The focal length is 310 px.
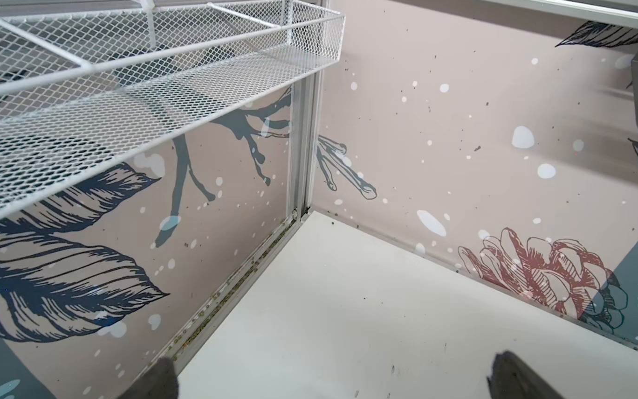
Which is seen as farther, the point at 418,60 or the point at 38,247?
the point at 418,60

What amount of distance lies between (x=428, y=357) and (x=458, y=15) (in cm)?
44.7

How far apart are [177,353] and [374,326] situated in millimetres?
285

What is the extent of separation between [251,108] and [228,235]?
0.20m

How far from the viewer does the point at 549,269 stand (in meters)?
0.53

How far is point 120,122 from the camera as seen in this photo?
20.3cm

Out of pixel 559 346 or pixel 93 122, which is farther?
pixel 559 346

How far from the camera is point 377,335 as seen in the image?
45.9 cm

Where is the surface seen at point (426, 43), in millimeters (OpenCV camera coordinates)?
(159, -216, 454)

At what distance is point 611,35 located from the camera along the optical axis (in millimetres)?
363

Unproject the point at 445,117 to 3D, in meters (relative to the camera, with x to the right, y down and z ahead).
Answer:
(0.202, -0.123, 0.492)

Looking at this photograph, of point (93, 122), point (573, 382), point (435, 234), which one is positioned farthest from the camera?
point (435, 234)

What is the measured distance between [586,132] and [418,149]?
0.23m

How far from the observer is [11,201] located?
5.62 inches

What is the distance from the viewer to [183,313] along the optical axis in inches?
19.00

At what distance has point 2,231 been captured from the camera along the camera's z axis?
24.6 cm

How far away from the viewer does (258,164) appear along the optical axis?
532 mm

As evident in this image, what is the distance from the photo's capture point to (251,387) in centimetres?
39.3

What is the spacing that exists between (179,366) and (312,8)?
0.46 metres

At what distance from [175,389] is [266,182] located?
48.5cm

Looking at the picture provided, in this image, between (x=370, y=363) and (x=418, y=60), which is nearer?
(x=370, y=363)

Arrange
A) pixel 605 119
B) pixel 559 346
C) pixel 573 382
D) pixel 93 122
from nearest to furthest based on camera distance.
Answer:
pixel 93 122 < pixel 605 119 < pixel 573 382 < pixel 559 346

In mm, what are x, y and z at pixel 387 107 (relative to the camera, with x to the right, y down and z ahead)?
(117, -146, 525)
